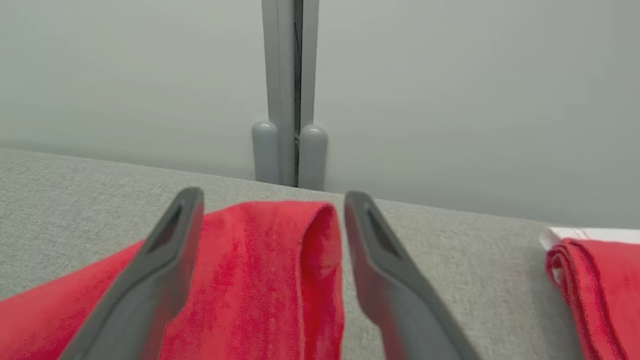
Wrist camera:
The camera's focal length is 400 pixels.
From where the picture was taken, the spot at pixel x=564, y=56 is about 45 centimeters away.
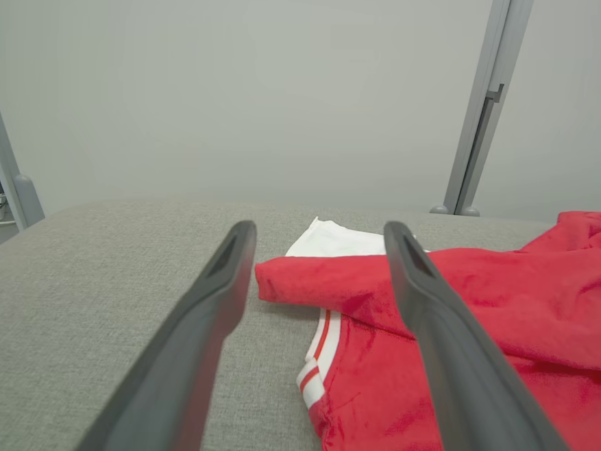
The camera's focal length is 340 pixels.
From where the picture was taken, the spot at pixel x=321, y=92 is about 64 centimeters away.
